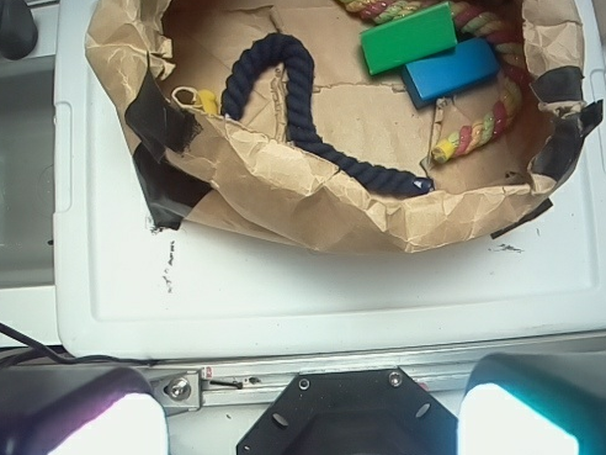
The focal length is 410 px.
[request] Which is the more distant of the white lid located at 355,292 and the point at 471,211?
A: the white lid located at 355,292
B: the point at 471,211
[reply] A
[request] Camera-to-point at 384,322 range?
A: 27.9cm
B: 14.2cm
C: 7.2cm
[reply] A
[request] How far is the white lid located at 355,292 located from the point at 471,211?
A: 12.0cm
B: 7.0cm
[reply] A
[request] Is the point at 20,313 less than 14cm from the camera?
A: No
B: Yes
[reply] A
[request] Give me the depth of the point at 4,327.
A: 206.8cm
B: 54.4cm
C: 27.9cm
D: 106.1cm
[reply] C
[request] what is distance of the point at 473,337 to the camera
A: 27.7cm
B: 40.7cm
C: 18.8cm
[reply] A
